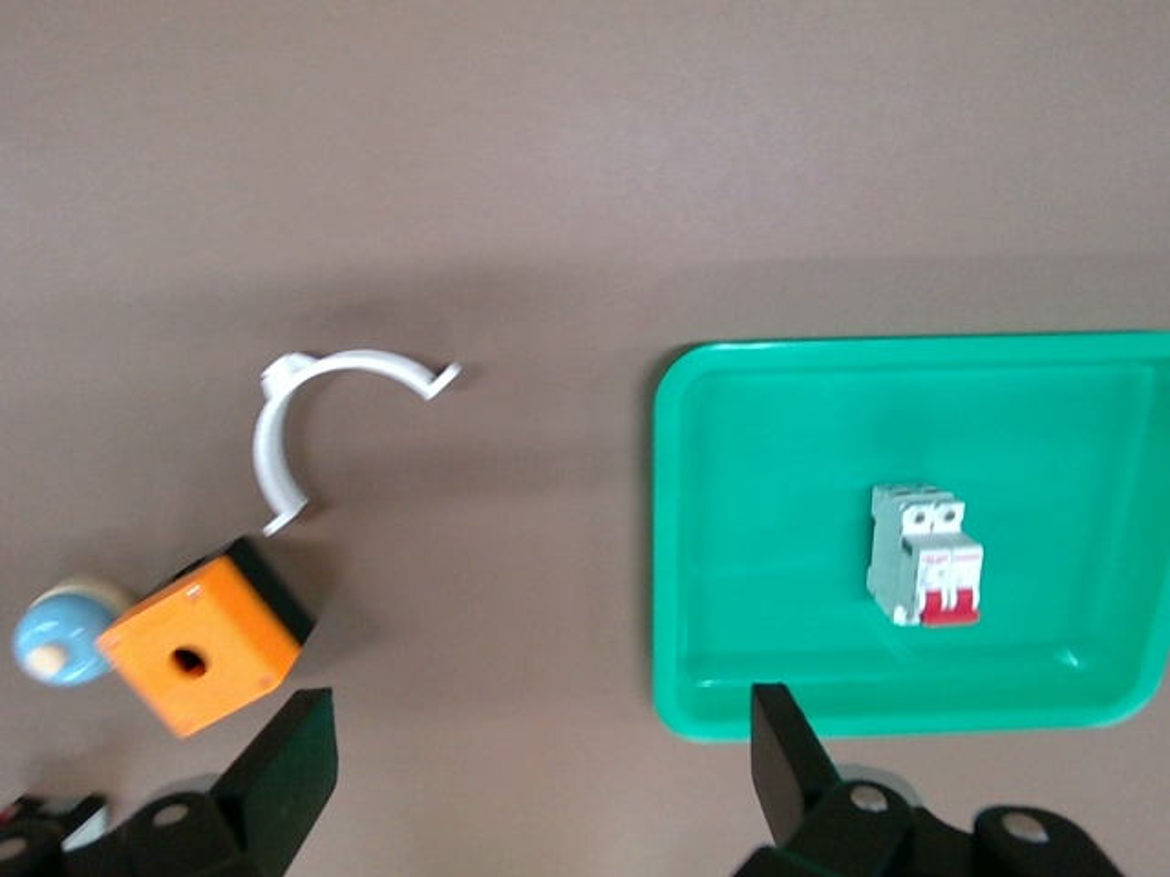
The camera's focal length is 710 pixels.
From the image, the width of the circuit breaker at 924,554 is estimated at 0.067m.
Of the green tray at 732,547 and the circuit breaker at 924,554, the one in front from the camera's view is the circuit breaker.
